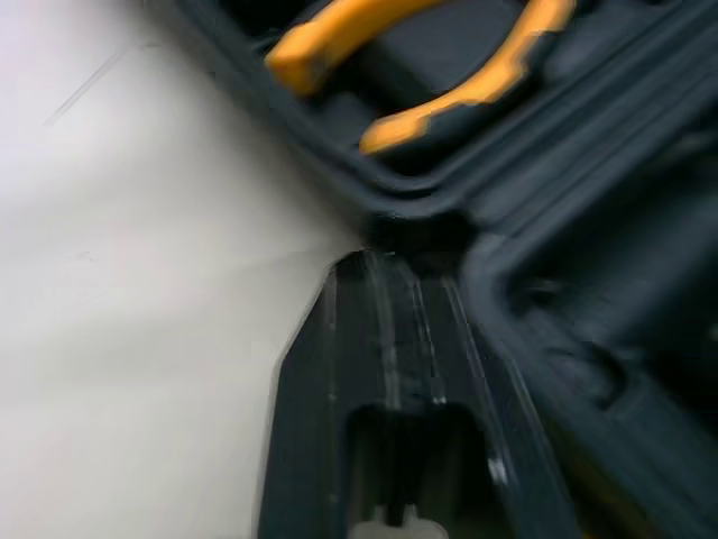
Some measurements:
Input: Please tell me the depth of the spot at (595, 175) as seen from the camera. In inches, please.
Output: About 3.7 inches
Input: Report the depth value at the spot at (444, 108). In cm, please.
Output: About 9.5 centimeters
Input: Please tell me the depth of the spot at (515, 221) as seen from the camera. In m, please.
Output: About 0.089 meters
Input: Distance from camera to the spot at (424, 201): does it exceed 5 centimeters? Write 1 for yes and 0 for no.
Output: 1
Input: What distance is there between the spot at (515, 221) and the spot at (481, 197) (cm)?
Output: About 0.9 centimeters
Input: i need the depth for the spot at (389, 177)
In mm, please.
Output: About 88 millimeters
